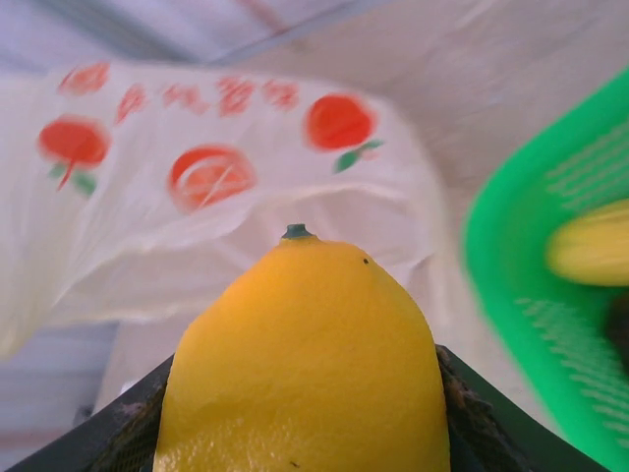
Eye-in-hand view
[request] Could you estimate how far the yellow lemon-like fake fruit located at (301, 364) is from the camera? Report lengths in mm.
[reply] 71 millimetres
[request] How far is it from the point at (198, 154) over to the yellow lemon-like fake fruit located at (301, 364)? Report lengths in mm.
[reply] 231 millimetres
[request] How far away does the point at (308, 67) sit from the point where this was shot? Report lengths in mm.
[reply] 541 millimetres
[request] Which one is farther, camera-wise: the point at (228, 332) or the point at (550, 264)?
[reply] the point at (550, 264)
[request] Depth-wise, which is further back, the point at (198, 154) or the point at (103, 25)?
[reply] the point at (103, 25)
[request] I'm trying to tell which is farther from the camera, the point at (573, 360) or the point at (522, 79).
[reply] the point at (522, 79)
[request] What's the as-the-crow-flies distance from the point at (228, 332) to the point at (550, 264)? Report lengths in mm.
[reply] 225 millimetres
